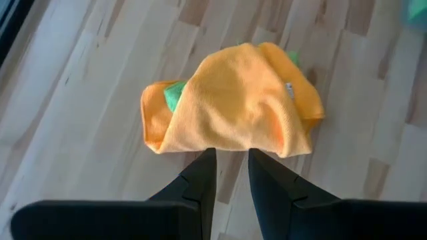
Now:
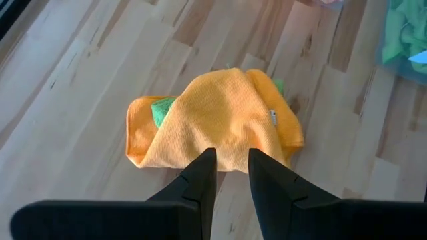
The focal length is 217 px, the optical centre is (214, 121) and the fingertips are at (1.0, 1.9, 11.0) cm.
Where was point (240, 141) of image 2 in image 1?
[257, 117]
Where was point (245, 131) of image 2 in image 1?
[262, 107]
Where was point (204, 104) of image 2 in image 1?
[216, 84]
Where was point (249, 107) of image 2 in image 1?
[264, 82]
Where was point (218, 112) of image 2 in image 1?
[232, 90]
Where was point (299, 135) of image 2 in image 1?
[319, 106]
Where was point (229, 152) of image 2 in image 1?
[247, 130]
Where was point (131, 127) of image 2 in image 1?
[146, 114]
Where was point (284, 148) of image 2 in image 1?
[304, 121]
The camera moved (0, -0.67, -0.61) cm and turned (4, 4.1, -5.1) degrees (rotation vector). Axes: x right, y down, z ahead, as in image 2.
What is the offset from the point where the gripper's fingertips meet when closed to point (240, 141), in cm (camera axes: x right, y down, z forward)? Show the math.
Same point in image 1: (257, 117)
Lens distortion: small
With the camera's turn undone = (257, 117) rotated by (-4, -4.1, 5.1) degrees = (241, 135)
Parallax in y = 135 − 141 = -6 px, too small to triangulate
Estimated depth ≈ 28.0 cm
Right of the camera = (x − centre x) × depth ÷ focal length = (240 − 214) × 28.0 ÷ 217 = 3.4 cm
Down from the camera = (y − centre y) × depth ÷ focal length = (141 − 121) × 28.0 ÷ 217 = 2.6 cm
From the fingertips = (right, down, depth) − fingertips = (3.4, 2.6, 28.0) − (1.0, 1.9, 11.0) = (2.4, 0.7, 17.0) cm
Between the fingers? no
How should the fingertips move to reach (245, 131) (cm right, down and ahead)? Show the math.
Same point in image 1: (262, 107)
Lens distortion: small
With the camera's turn undone = (262, 107) rotated by (-4, -4.1, 5.1) degrees = (246, 126)
Parallax in y = 126 − 131 = -5 px, too small to triangulate
Estimated depth ≈ 28.1 cm
Right of the camera = (x − centre x) × depth ÷ focal length = (245 − 214) × 28.1 ÷ 217 = 4.0 cm
Down from the camera = (y − centre y) × depth ÷ focal length = (131 − 121) × 28.1 ÷ 217 = 1.3 cm
From the fingertips = (right, down, depth) − fingertips = (4.0, 1.3, 28.1) − (1.0, 1.9, 11.0) = (3.0, -0.6, 17.1) cm
Between the fingers? no
